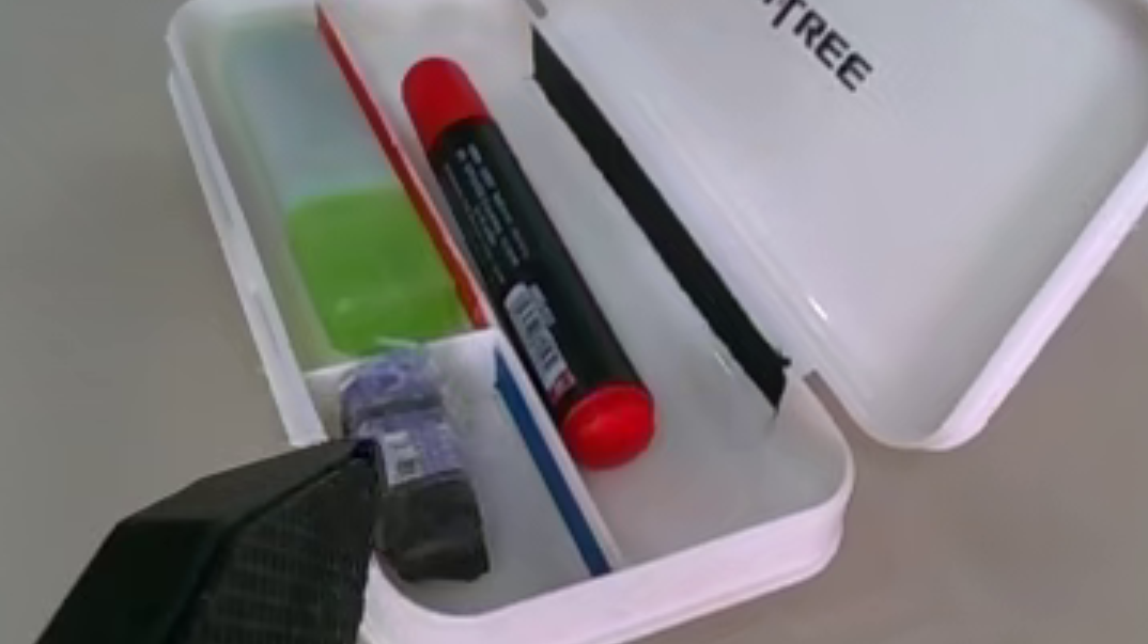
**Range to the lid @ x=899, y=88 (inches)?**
Looks like 8.6 inches.

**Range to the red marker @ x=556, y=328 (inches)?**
Maybe 8.9 inches.

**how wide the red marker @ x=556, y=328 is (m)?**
Around 0.017 meters, I'd say.

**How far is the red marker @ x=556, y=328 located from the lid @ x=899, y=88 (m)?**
About 0.073 meters, straight-line.

